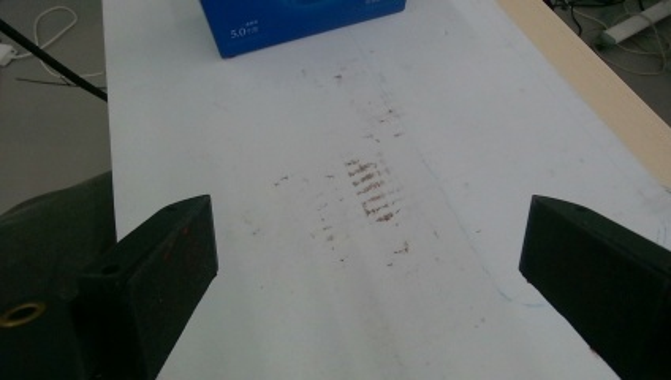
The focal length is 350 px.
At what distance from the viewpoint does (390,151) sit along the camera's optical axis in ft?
1.16

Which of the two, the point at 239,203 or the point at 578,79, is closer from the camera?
the point at 239,203

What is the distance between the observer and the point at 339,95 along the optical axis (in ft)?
1.27

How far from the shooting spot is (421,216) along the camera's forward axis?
320mm

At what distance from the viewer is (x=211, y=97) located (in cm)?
38.9

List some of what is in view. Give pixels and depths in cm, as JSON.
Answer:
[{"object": "white sheet", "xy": [396, 119], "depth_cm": 37.2}, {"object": "blue box", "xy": [303, 24], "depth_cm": 41.4}]

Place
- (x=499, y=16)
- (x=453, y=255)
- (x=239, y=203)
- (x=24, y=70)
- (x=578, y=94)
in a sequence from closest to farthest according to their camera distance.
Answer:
(x=453, y=255), (x=239, y=203), (x=578, y=94), (x=499, y=16), (x=24, y=70)

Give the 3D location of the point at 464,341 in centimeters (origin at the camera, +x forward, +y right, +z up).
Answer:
(27.2, 10.3, -12.1)

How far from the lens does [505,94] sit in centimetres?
38.8

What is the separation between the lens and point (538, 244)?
0.09m

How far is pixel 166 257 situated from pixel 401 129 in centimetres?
32.3

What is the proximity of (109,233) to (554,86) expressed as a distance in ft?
1.74

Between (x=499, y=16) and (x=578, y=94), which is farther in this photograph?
(x=499, y=16)

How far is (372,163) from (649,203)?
0.874ft

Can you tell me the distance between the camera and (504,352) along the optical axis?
268 mm

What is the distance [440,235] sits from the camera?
1.023 feet

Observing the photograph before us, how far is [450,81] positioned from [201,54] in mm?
301

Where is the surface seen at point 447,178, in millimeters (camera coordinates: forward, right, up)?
(339, 110, 11)
